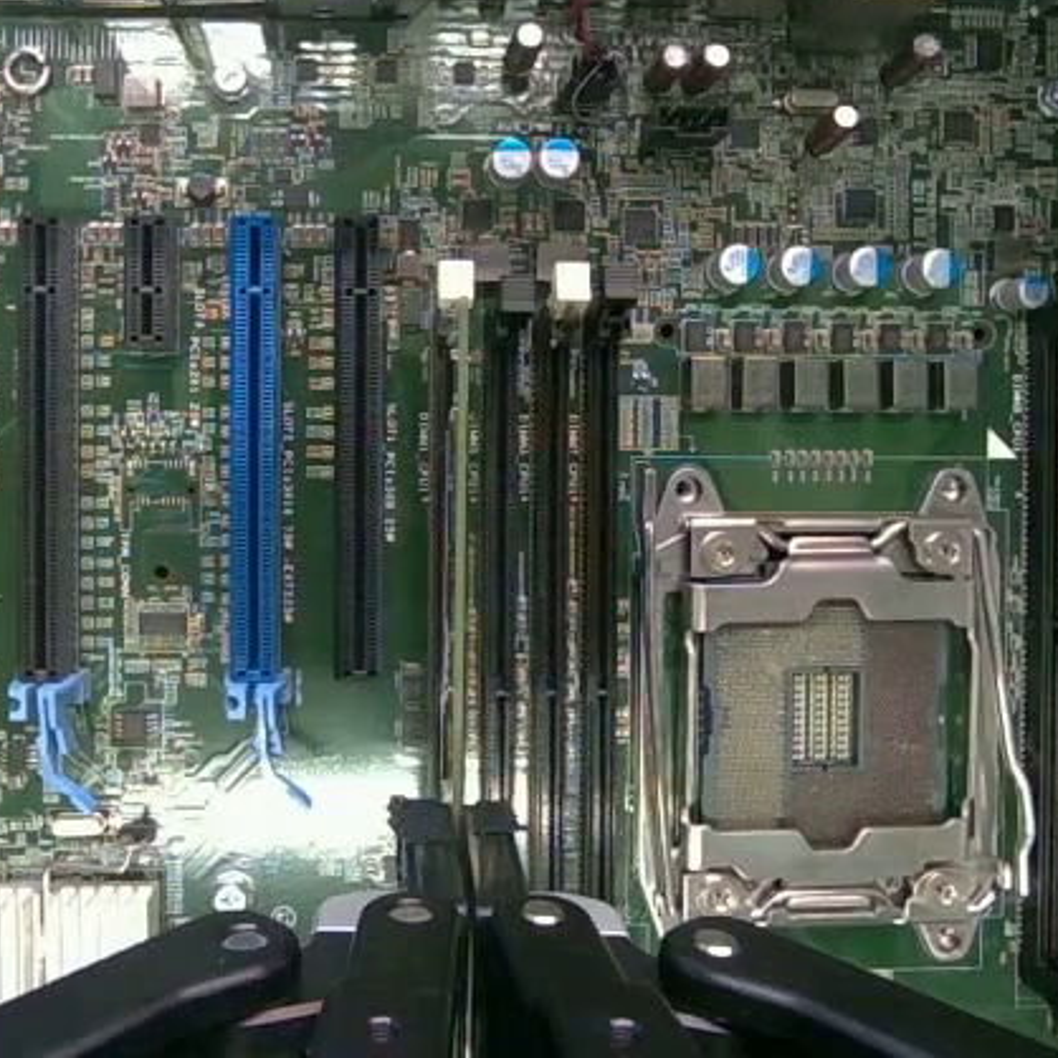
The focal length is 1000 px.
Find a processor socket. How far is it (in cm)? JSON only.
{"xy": [826, 715], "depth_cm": 20.6}
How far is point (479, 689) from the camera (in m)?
0.205
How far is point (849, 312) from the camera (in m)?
0.208
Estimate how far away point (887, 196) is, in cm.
20.9
